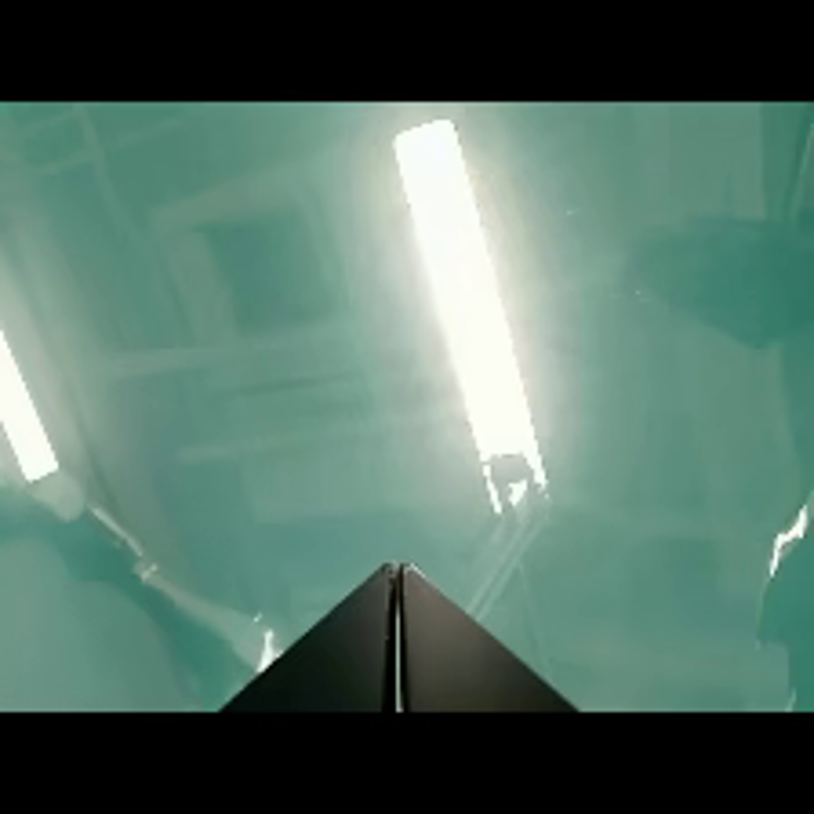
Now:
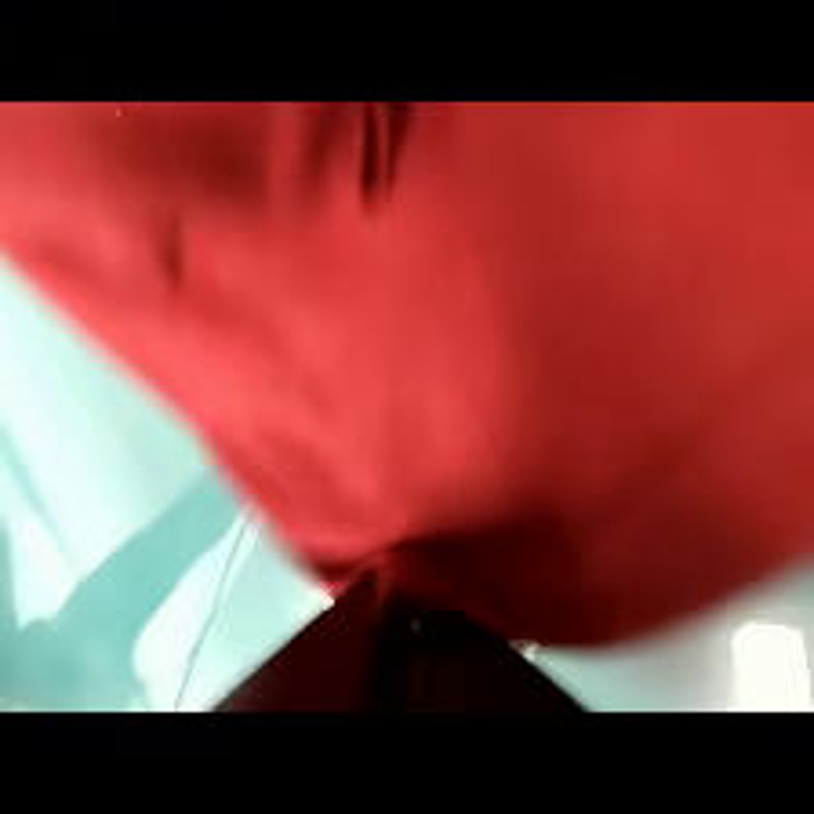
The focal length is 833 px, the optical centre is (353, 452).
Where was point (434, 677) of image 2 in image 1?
on the gripper
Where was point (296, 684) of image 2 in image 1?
on the gripper
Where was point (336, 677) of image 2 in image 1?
on the gripper
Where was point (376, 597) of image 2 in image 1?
on the gripper
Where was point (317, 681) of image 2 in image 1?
on the gripper
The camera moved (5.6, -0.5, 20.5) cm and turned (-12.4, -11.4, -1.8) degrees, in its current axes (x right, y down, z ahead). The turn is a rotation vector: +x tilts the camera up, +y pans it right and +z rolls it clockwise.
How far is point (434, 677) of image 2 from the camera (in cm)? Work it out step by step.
Same point in image 1: it moves with the camera, so can't triangulate
Estimated depth ≈ 11.7 cm
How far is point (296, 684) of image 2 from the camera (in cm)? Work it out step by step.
Same point in image 1: it moves with the camera, so can't triangulate
Estimated depth ≈ 11.3 cm
